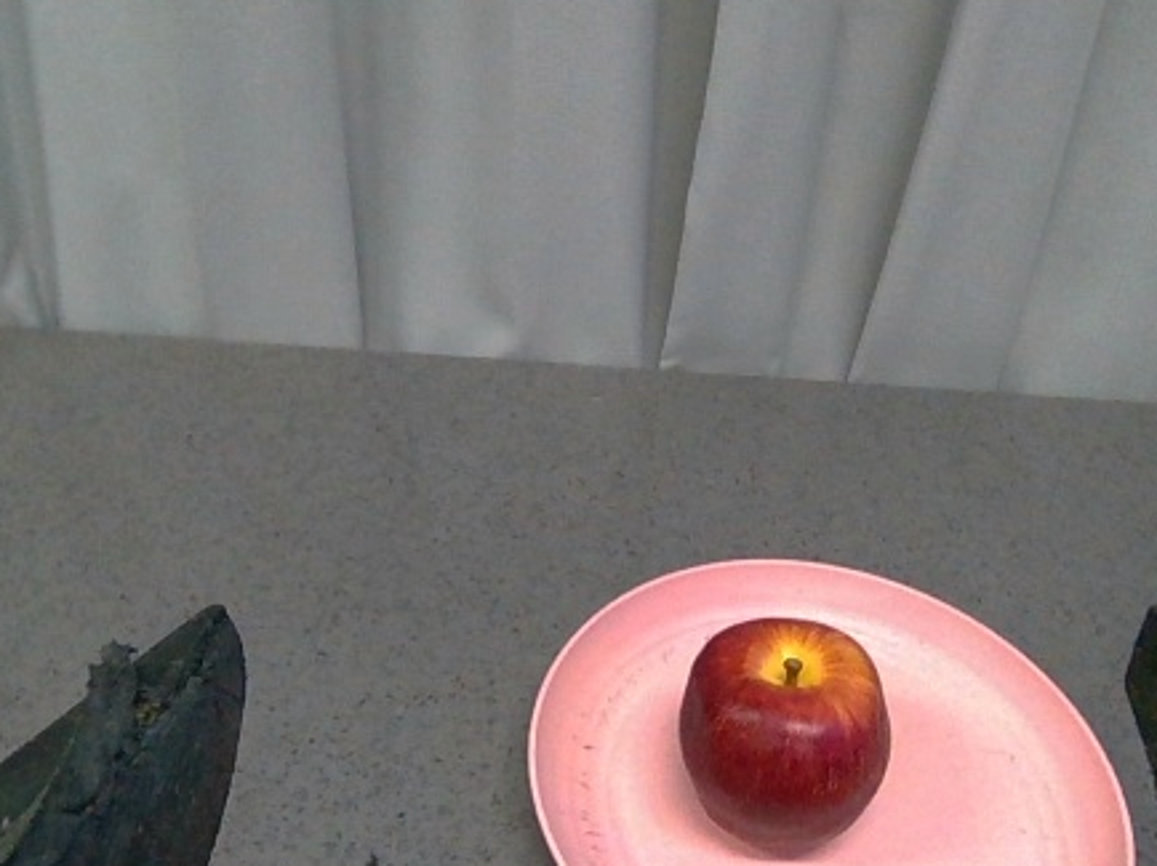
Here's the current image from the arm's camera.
- Could a parallel gripper set to 45 millimeters close around the apple?
- no
- What distance is the apple from the camera at?
- 363 millimeters
